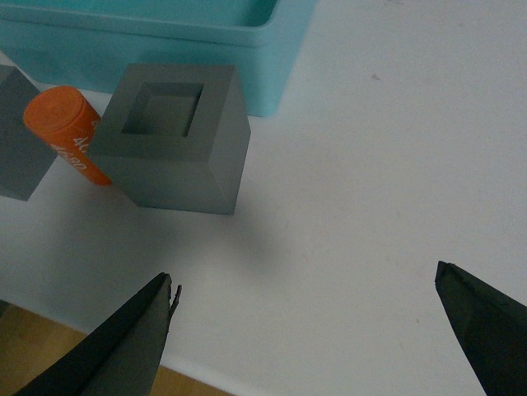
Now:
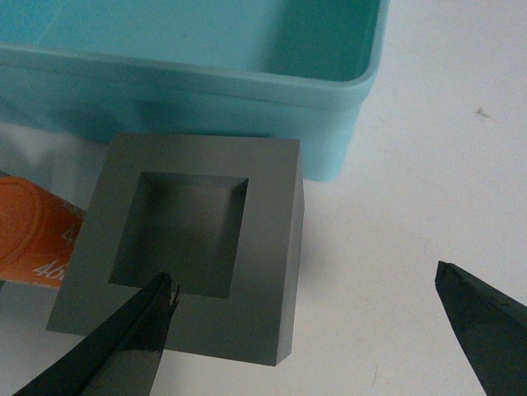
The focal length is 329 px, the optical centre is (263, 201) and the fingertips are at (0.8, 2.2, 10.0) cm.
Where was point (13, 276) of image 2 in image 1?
[60, 143]
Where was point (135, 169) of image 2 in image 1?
[139, 81]
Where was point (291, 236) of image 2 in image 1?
[225, 117]
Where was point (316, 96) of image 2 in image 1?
[241, 36]
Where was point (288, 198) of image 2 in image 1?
[224, 95]
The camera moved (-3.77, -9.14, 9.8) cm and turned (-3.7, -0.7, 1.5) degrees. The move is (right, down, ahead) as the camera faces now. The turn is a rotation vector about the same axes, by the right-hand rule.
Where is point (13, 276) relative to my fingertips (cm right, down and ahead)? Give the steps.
Same point in image 1: (60, 143)
Lens distortion: small
Corrected for the turn = (60, 143) rotated by (3.7, 0.7, -1.5) degrees = (61, 127)
Parallax in y = 127 - 276 = -149 px
Pixels from centre = 127 - 201 = -74 px
Depth = (focal length × move down - pixels from centre × move ahead) / parallax = (329 × (-9.14) - (-74) × 9.8) / (-149) = (-3007.06 - (-725.2)) / (-149) = -2281.86 / (-149) = 15.3 cm
Right of the camera ≈ -11.8 cm
Down from the camera ≈ 3.5 cm
From the fingertips = (right, down, depth) - fingertips = (-11.8, 3.5, 15.3) - (0.8, 2.2, 10.0) = (-12.6, 1.3, 5.3) cm
Would closing now pinch that exact spot? no
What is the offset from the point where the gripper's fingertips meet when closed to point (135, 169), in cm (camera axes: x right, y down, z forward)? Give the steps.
Same point in image 1: (139, 81)
Lens distortion: small
Corrected for the turn = (139, 81) rotated by (3.7, 0.7, -1.5) degrees = (137, 60)
Parallax in y = 60 - 169 = -109 px
Pixels from centre = 60 - 201 = -141 px
Depth = (focal length × move down - pixels from centre × move ahead) / parallax = (329 × (-9.14) - (-141) × 9.8) / (-109) = (-3007.06 - (-1381.8)) / (-109) = -1625.26 / (-109) = 14.9 cm
Right of the camera = (x - centre x) × depth / focal length = (135 - 263) × 14.9 / 329 = -5.8 cm
Down from the camera = (y - centre y) × depth / focal length = (169 - 201) × 14.9 / 329 = -1.4 cm
From the fingertips = (right, down, depth) - fingertips = (-5.8, -1.4, 14.9) - (0.8, 2.2, 10.0) = (-6.6, -3.6, 4.9) cm
Would closing now pinch that exact spot? no
